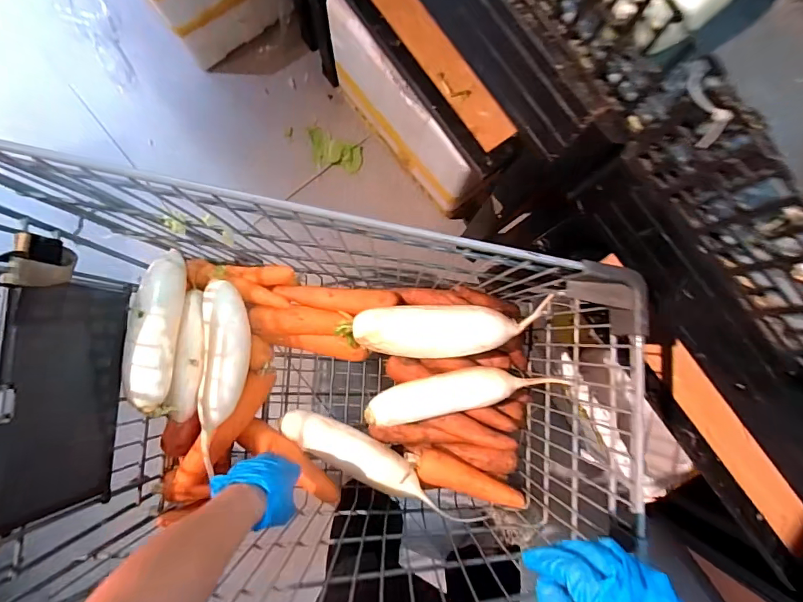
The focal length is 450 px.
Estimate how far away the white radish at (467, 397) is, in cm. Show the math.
Opposite edges: (365, 422), (562, 379)
Real size ≈ 28.7 cm
Apparent size = √((562 - 365)² + (422 - 379)²) = 202 px
Depth = focal length × real size / apparent size = 450 × 28.7 / 202 = 63.9 cm
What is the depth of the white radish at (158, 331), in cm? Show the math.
Opposite edges: (170, 249), (144, 413)
Real size ≈ 23.0 cm
Apparent size = √((170 - 144)² + (413 - 249)²) = 166 px
Depth = focal length × real size / apparent size = 450 × 23.0 / 166 = 62.3 cm
